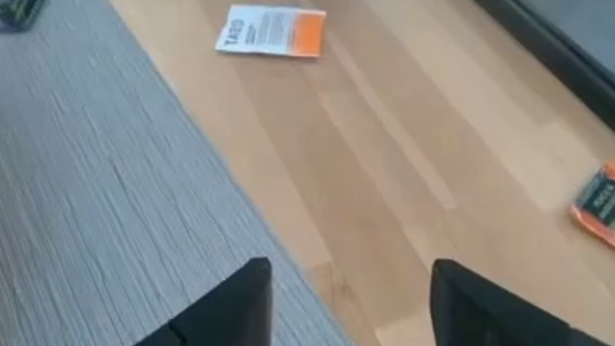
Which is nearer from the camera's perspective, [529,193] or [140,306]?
[140,306]

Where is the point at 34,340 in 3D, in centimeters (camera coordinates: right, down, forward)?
(-13.9, 8.5, 25.6)

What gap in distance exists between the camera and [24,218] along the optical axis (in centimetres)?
30.3

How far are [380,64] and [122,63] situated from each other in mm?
201

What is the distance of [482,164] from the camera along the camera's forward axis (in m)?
0.36

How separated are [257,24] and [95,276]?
252 millimetres

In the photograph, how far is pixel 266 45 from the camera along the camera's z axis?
423mm

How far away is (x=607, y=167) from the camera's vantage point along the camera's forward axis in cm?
35.9

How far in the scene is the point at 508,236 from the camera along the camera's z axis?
320 mm

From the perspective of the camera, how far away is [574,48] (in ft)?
1.39

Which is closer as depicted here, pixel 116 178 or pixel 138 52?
pixel 116 178

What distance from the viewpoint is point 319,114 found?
14.95 inches

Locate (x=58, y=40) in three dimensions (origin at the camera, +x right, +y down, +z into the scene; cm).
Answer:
(-19.6, -10.4, 41.2)

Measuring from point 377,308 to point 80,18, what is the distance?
0.34m

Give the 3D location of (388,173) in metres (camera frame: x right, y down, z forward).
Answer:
(0.054, 0.001, 0.347)

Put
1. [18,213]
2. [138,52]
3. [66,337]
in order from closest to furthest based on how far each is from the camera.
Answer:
[66,337] < [18,213] < [138,52]

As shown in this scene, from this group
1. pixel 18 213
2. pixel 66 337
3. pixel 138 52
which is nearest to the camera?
pixel 66 337

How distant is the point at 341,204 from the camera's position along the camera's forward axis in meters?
0.33

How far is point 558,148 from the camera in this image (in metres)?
0.37

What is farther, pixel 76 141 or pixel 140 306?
pixel 76 141

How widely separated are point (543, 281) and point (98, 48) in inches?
14.11

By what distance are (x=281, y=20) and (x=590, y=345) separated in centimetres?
41.4

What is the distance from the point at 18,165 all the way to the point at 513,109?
35.1cm
